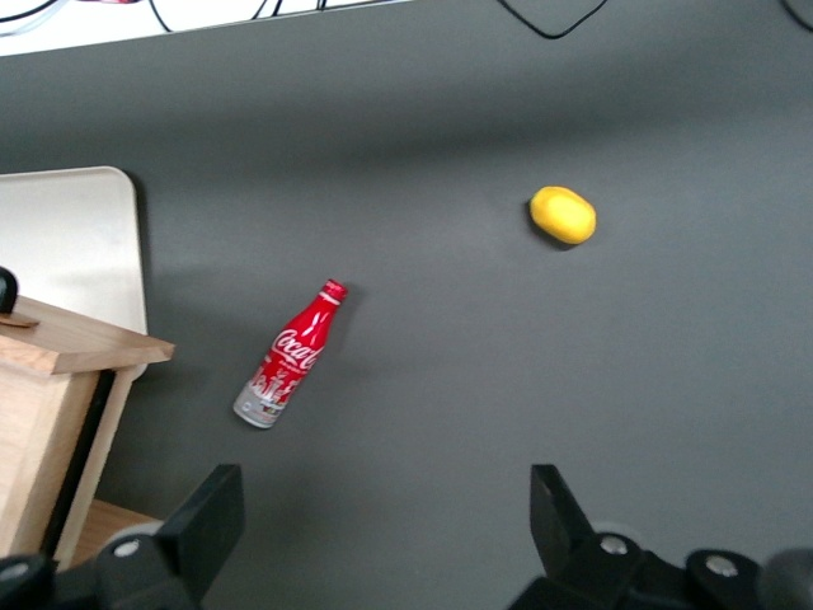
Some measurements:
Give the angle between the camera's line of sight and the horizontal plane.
approx. 89°
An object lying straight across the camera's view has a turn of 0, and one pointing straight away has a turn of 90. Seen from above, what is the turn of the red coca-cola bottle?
approx. 56°
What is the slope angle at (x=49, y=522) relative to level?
approx. 81°
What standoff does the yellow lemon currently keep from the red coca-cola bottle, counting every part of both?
approx. 232 mm
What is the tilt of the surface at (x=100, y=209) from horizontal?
approx. 1°
